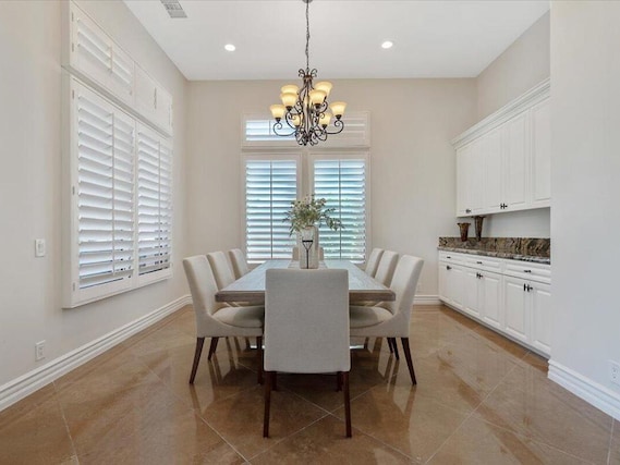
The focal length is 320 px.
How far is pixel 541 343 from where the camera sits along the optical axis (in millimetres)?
3015

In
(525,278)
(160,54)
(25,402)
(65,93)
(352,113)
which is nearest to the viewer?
(25,402)

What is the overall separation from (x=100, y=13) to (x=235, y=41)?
1.54m

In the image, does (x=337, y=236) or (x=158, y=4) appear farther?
(x=337, y=236)

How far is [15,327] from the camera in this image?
219 centimetres

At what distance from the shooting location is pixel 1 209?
6.87 ft

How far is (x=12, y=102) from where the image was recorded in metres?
2.17

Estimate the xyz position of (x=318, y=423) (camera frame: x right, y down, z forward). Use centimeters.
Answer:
(5, 116, 198)

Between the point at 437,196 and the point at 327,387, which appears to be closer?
the point at 327,387

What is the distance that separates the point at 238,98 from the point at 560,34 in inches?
162

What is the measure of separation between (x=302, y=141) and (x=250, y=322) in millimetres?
1993

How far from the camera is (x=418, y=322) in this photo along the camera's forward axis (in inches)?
165

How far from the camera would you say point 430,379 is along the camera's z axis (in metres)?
2.58

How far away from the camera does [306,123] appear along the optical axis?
3.47 metres

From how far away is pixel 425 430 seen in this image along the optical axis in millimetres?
1923

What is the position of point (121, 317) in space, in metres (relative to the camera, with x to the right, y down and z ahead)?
(-2.01, 0.90, 3.41)

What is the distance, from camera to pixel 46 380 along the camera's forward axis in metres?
2.42

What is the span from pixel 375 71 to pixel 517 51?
1.83 metres

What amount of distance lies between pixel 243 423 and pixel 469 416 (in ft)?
4.67

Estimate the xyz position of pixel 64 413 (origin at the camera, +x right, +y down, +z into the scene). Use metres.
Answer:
(-1.58, 1.17, 2.06)

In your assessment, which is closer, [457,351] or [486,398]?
[486,398]

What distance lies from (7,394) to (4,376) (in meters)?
0.12

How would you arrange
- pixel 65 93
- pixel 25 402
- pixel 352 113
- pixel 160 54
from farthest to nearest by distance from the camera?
pixel 352 113 > pixel 160 54 > pixel 65 93 > pixel 25 402
